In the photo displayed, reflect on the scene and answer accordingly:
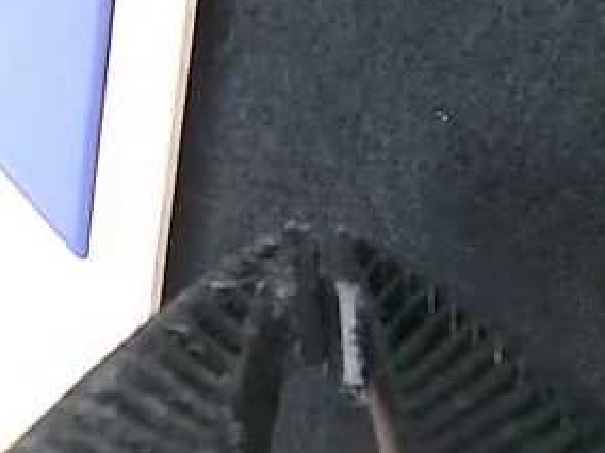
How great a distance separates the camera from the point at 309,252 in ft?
0.41

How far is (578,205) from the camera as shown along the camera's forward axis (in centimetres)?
15.3

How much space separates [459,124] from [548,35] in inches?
0.78

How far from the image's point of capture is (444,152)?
0.498 ft

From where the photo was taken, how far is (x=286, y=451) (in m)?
0.17

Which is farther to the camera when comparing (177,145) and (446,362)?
(177,145)

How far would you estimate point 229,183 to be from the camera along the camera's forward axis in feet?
0.51

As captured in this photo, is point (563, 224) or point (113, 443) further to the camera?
point (563, 224)

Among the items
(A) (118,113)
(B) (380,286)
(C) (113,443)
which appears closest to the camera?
(C) (113,443)

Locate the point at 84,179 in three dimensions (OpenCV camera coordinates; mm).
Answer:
(-31, -7, 144)

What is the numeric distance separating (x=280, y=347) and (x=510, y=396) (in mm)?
29

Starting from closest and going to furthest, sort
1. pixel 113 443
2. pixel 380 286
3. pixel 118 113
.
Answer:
pixel 113 443, pixel 380 286, pixel 118 113

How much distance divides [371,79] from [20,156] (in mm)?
53

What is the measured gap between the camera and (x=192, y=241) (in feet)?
0.52

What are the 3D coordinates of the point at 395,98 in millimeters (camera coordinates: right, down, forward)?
(14, -20, 150)

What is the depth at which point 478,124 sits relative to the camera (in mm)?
150

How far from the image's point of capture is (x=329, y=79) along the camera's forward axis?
0.15 metres

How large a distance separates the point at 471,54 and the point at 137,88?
0.05 m

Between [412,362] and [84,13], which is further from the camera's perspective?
[84,13]

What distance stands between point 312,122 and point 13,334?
0.186 feet

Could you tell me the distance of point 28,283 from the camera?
15.6 cm

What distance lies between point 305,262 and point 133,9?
0.04 metres

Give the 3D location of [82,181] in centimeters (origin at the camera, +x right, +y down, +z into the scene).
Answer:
(-3.2, -0.7, 14.4)
